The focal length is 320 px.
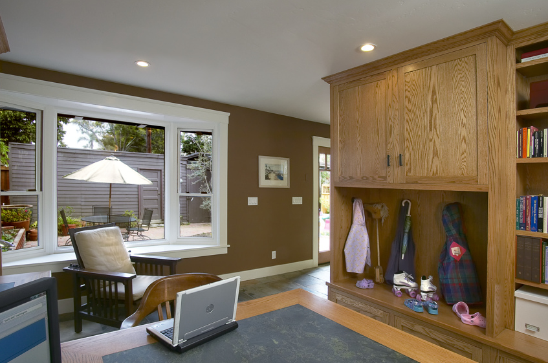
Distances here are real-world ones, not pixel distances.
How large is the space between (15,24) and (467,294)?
3.68 meters

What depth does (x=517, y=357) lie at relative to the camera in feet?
6.16

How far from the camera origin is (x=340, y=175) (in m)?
2.91

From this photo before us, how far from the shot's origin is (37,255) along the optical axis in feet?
10.3

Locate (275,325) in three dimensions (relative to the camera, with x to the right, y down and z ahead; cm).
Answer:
(1, 62, 137)

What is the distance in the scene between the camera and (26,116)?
3123 millimetres

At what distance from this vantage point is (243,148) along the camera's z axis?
433 cm

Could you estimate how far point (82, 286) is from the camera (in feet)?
9.43

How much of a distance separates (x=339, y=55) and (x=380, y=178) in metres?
1.05

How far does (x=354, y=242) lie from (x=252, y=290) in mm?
1654

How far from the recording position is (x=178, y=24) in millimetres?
2132

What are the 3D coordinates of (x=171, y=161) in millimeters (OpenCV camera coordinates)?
(-1271, -246, 3955)

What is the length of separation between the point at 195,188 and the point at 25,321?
3615mm

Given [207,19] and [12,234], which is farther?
[12,234]

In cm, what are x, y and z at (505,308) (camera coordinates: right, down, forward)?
(151, 83, 207)

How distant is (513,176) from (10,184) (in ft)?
13.6

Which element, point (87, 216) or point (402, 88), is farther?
point (87, 216)

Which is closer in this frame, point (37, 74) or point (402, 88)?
point (402, 88)

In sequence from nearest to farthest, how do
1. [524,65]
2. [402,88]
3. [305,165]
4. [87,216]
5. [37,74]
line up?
[524,65]
[402,88]
[37,74]
[87,216]
[305,165]

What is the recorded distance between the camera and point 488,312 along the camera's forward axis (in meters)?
2.01

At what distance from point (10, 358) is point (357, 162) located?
2567 mm

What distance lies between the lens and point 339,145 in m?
2.90

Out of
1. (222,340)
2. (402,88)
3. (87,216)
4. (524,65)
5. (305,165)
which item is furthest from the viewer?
(305,165)
